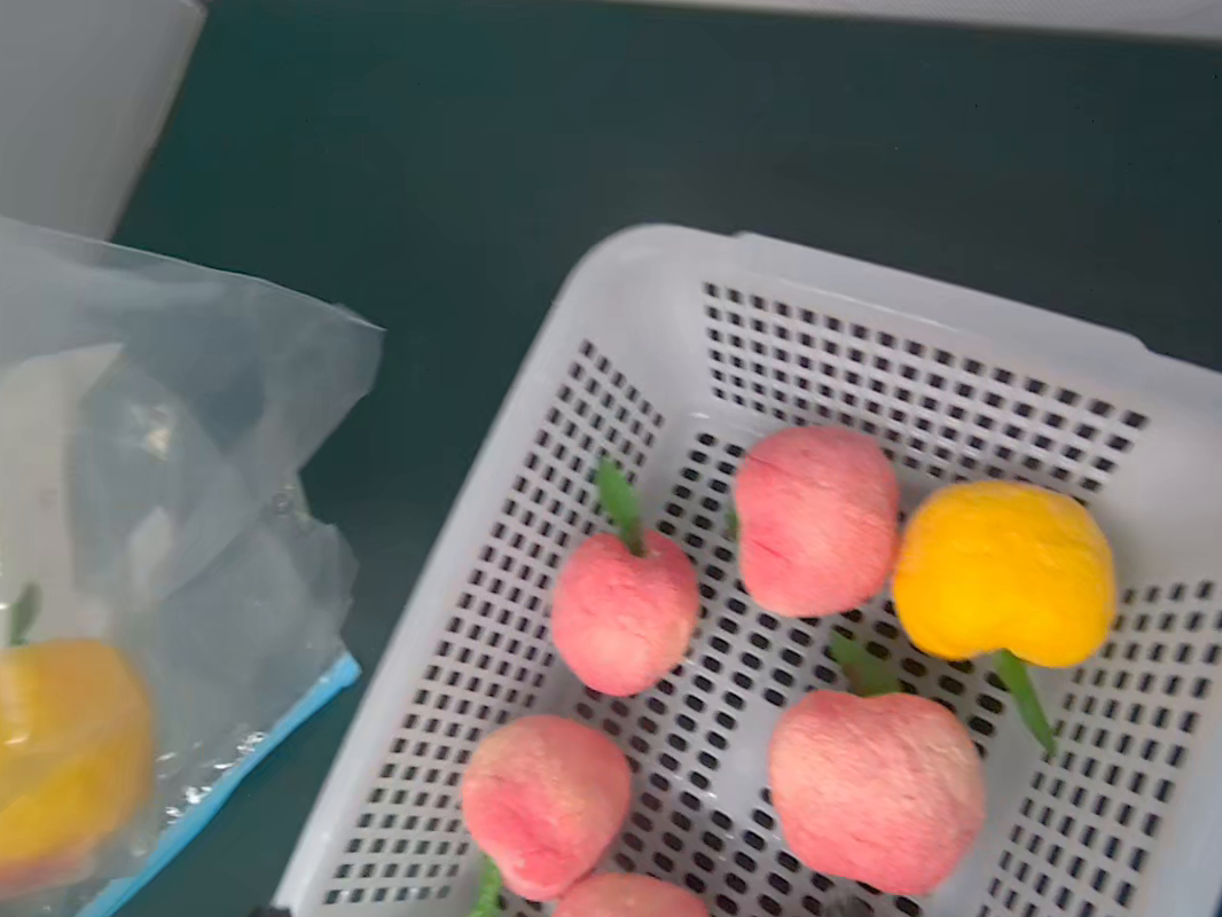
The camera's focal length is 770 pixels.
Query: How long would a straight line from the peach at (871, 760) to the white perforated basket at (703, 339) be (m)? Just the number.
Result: 0.176
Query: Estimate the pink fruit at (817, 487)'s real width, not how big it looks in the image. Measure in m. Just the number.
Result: 0.061
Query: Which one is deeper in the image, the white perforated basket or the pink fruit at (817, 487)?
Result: white perforated basket
